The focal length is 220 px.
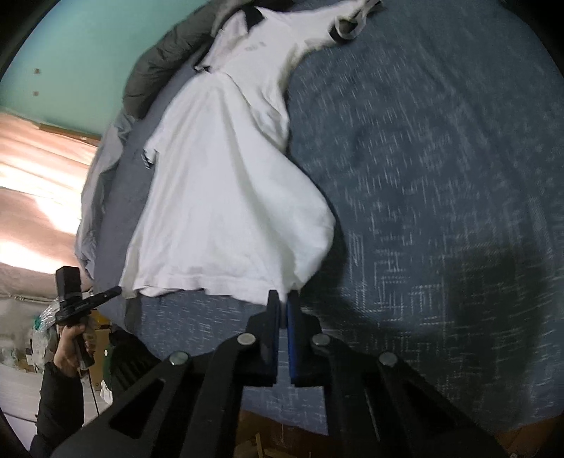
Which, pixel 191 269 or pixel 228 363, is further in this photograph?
pixel 191 269

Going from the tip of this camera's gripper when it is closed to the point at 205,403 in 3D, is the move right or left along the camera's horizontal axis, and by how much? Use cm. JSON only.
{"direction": "left", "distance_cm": 2.4}

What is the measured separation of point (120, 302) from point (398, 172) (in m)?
0.661

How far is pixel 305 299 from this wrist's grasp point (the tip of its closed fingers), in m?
0.036

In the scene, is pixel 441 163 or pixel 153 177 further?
pixel 153 177

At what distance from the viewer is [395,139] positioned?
143 mm

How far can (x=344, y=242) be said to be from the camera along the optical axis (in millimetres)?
152

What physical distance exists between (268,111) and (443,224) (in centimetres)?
23.4

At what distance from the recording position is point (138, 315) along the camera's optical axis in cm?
36.8

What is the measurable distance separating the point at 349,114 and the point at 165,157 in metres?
0.398

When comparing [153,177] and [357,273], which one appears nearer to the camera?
[357,273]

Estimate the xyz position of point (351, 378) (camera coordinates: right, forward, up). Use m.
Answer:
(0.023, 0.060, -0.046)

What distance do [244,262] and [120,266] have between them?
0.534 metres

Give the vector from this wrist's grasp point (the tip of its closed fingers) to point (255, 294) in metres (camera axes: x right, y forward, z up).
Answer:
(-0.024, 0.051, -0.009)

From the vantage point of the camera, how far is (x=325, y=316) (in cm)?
14.7

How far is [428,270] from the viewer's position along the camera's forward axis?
0.359 feet

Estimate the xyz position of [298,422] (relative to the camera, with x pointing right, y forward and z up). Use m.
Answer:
(0.014, 0.137, -0.155)

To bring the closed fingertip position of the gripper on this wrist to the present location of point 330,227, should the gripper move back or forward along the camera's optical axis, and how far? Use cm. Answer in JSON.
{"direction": "forward", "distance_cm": 2.4}

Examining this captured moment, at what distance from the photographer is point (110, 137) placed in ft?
3.121

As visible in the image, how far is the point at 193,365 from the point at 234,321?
13.8cm

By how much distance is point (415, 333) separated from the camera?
0.105 metres

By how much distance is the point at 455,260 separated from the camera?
9.8cm

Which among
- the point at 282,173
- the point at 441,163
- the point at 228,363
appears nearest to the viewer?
the point at 228,363

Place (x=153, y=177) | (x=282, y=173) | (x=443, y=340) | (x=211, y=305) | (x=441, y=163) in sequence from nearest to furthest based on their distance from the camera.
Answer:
1. (x=443, y=340)
2. (x=441, y=163)
3. (x=282, y=173)
4. (x=211, y=305)
5. (x=153, y=177)

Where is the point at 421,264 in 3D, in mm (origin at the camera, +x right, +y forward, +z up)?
(85, 113, -14)

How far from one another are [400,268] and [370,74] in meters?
0.211

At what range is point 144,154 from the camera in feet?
1.808
